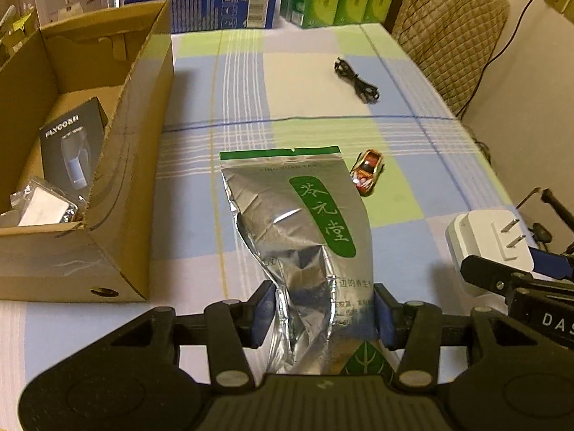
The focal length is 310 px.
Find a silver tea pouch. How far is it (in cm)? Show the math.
Pixel: (297, 233)
Endpoints: (262, 267), (371, 241)
Size in the image = sqrt((371 - 262)^2 + (267 - 241)^2) = 112 px
Physical size ≈ 5.4 cm
Depth = focal length * physical size / size in the image = 310 * 5.4 / 112 = 14.9 cm
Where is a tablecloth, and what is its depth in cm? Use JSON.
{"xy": [417, 149], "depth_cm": 41.3}
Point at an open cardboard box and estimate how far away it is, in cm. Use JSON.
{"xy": [136, 166], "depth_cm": 23.1}
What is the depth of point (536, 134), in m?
0.769
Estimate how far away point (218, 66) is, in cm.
43.1
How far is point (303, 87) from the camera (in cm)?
43.8
